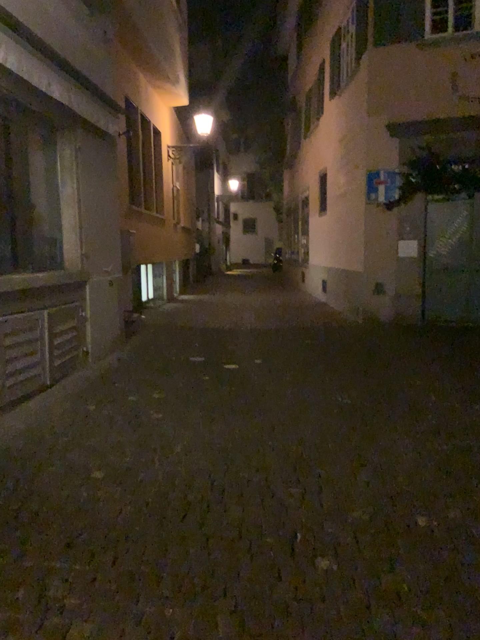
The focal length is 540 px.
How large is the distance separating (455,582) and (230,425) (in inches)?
84.6

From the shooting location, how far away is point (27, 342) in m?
4.81

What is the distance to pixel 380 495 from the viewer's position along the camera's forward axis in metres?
3.16

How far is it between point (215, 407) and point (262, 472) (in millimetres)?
1307

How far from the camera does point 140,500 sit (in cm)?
297

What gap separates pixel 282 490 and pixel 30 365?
9.01 feet

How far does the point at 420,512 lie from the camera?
2975 mm

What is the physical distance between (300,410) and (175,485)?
5.70ft

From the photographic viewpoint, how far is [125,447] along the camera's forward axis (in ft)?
12.1

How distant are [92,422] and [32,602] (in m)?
2.07

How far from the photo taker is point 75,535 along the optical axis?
2.61 meters

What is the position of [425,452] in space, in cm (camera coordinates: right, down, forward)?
(132, 99, 380)

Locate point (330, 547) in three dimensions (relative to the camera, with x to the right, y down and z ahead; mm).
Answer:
(441, 1136, 2592)

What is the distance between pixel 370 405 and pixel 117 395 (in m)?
2.29

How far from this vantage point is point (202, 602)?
2.17 meters

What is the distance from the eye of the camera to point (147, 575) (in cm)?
233

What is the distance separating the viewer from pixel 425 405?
190 inches

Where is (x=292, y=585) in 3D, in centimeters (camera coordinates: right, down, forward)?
(23, 117, 231)
